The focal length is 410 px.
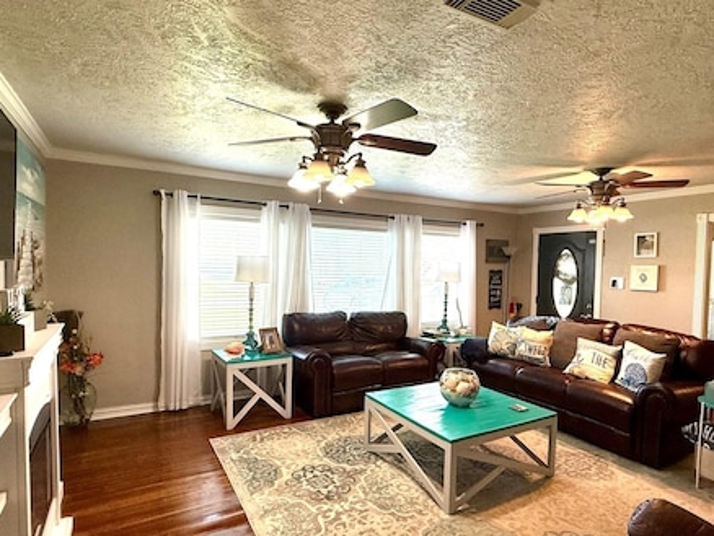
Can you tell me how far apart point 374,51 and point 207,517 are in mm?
2664

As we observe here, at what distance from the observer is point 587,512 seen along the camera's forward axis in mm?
2334

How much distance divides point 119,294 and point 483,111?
3.60 metres

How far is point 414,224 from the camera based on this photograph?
5.44 metres

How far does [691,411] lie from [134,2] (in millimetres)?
4176

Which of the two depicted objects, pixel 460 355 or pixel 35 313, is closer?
pixel 35 313

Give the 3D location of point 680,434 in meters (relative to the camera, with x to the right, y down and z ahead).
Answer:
(2.46, 1.27, 2.92)

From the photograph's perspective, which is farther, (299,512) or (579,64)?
(299,512)

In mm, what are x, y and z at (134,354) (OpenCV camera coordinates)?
(-2158, 856, 4046)

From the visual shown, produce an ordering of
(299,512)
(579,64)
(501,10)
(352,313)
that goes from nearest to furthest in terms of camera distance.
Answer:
(501,10) → (579,64) → (299,512) → (352,313)

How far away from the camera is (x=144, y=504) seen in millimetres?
2511

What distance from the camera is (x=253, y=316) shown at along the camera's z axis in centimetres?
458

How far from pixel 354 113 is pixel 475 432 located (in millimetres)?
2134

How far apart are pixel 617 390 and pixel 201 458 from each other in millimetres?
3346

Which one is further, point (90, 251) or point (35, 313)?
point (90, 251)

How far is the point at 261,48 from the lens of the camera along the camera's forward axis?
72.4 inches

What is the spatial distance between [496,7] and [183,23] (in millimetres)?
1203

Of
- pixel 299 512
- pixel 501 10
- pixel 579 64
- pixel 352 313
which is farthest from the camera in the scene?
pixel 352 313

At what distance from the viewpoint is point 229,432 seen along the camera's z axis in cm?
361

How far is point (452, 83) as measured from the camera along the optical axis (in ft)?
6.94

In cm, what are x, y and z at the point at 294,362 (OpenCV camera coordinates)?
(-63, 98, 416)

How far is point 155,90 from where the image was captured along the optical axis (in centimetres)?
235

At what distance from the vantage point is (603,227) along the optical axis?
5.07 metres
